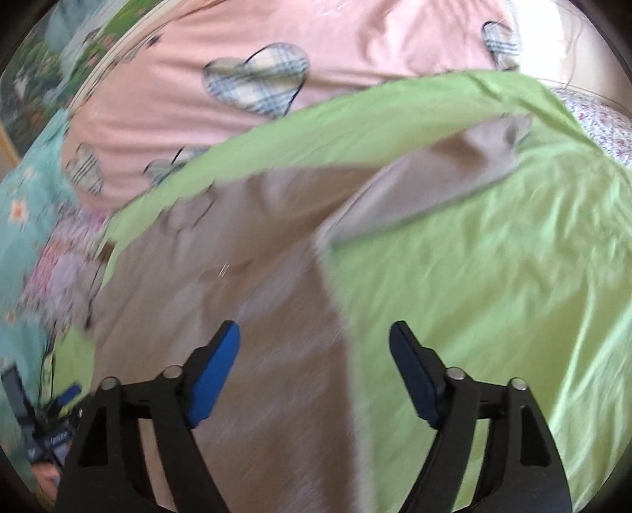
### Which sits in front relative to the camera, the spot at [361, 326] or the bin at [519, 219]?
Bin not visible

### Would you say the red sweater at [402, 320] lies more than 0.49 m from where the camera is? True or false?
Not in view

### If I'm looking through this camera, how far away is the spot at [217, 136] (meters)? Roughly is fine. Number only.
0.46

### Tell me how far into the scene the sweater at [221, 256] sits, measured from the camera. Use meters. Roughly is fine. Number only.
0.32

